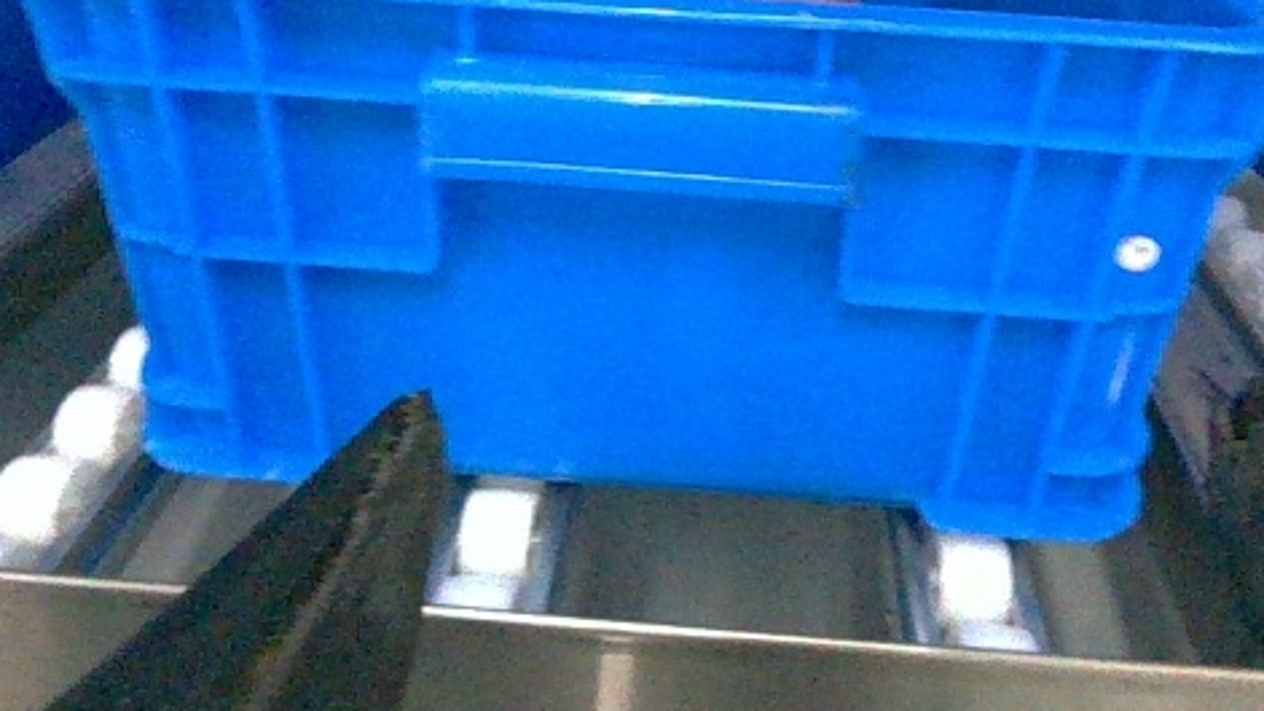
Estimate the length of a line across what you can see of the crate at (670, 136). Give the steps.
Real size ~ 28.8 cm
Edge pixels: (68, 91), (1227, 179)
Size in pixels = sqrt((1227 - 68)**2 + (179 - 91)**2) = 1162 px
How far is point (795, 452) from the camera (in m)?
0.303
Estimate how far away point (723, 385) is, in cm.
29.0
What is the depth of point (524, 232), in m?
0.269
